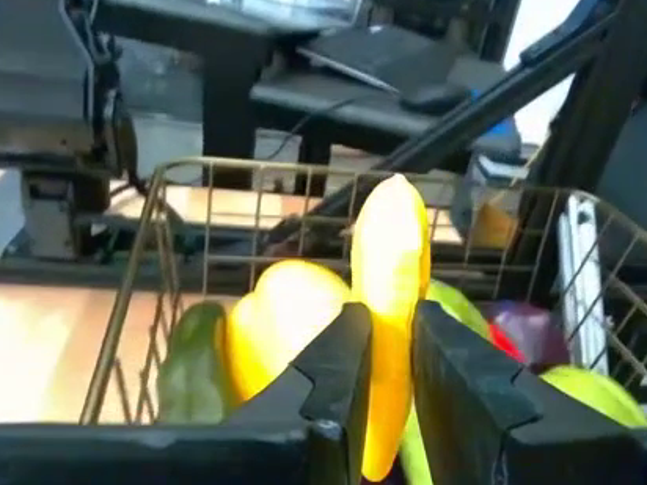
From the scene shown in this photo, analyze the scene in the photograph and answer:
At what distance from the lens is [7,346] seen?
32.1 cm

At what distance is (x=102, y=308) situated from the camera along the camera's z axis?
0.362 meters

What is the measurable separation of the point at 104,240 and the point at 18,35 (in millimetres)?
151

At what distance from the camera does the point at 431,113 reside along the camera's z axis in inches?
27.04

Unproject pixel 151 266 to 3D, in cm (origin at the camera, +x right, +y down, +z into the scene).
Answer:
(-12.6, 1.7, 38.1)

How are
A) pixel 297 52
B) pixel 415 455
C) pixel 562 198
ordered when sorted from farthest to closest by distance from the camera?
pixel 297 52, pixel 562 198, pixel 415 455

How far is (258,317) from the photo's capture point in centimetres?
23.0

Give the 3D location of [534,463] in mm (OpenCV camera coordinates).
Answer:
(22, 23, 52)

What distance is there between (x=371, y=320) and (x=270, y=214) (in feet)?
1.334

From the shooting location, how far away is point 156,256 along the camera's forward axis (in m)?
0.384

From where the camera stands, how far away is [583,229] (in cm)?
36.5

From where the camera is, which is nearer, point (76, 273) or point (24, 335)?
point (24, 335)

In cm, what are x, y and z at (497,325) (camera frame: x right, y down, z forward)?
(10.4, 5.0, 30.0)

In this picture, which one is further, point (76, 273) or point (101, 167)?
point (76, 273)

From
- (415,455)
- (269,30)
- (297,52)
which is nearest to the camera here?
(415,455)

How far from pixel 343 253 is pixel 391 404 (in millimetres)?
270

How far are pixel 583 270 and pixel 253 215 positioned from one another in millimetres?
285

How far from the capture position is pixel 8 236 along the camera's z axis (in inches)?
14.85

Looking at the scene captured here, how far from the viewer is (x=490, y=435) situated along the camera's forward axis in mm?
62

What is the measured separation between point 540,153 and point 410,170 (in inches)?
4.39

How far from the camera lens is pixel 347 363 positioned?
7.6 cm

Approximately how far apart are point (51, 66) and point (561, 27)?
0.309m

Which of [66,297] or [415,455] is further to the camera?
[66,297]
